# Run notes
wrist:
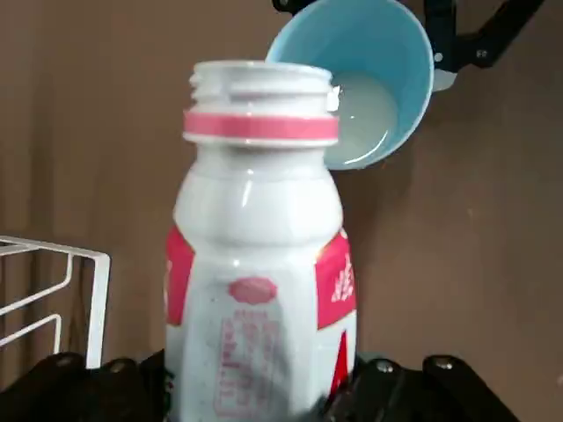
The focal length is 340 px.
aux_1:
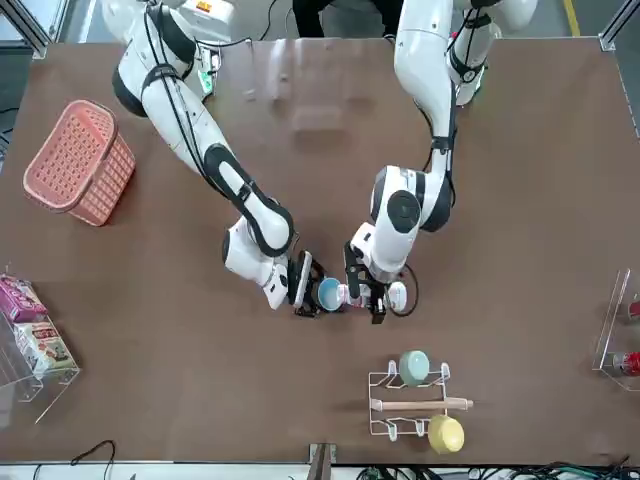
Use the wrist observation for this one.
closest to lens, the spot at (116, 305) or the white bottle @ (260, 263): The white bottle @ (260, 263).
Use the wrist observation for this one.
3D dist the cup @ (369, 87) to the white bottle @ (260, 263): 17.5 cm.
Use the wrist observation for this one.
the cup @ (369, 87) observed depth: 21.3 cm.
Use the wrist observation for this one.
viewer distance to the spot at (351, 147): 22.0 cm.
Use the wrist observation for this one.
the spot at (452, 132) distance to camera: 21.8 cm.
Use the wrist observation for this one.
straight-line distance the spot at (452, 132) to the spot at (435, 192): 4.0 cm.
